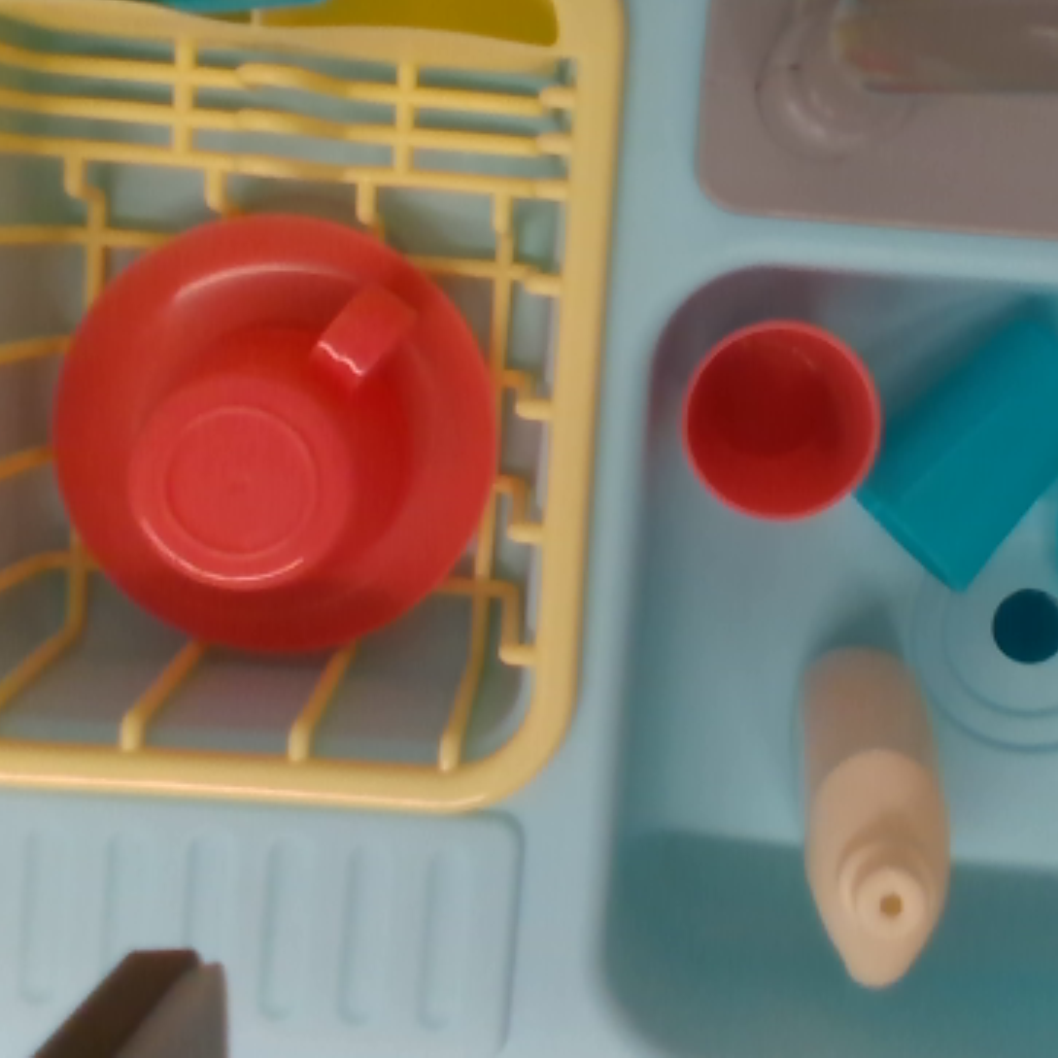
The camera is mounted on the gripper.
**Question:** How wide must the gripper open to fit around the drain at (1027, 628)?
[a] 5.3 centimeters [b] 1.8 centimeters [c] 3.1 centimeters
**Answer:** [b]

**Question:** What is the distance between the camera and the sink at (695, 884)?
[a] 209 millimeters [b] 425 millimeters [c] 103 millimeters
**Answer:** [b]

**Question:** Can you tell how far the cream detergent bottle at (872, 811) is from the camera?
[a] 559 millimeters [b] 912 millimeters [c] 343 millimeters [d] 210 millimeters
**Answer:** [c]

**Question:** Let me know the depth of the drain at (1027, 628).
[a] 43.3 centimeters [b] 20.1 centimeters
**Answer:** [a]

